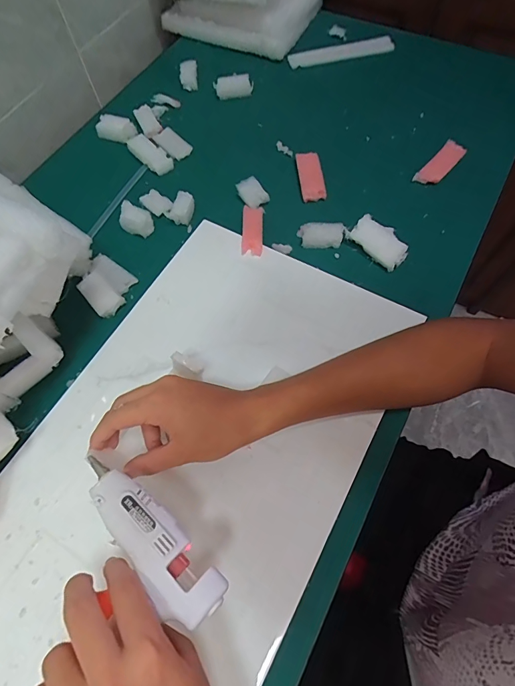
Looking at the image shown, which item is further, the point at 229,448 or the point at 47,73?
the point at 47,73

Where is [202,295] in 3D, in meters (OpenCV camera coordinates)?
(-0.065, -0.057, 0.453)

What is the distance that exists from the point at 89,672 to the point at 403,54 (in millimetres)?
849

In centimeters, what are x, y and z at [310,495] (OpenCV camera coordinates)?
(5.0, 14.6, 36.4)

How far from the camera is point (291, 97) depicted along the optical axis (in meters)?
0.571

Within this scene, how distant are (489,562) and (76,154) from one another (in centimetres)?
72.1

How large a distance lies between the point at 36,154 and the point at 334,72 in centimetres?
48.4

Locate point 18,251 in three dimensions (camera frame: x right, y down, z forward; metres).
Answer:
(-0.168, -0.065, 0.268)

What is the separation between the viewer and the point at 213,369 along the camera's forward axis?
411 millimetres

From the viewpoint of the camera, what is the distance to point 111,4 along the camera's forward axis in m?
0.583

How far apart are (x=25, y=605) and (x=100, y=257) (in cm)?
35.9

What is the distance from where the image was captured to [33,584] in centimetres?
33.2

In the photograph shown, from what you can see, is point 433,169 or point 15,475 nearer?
point 15,475

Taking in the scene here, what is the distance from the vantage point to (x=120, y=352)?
41.9 centimetres

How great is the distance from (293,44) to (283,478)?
0.676m

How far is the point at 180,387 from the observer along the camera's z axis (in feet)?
1.038

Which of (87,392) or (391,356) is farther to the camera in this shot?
(87,392)

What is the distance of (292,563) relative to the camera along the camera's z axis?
0.340 meters

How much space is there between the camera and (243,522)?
0.353 metres

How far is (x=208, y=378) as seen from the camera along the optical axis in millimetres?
407

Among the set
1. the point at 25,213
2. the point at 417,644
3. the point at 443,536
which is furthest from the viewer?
the point at 443,536

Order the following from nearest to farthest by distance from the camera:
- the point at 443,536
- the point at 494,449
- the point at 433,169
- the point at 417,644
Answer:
the point at 417,644
the point at 443,536
the point at 433,169
the point at 494,449

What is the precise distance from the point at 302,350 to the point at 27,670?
1.199 ft
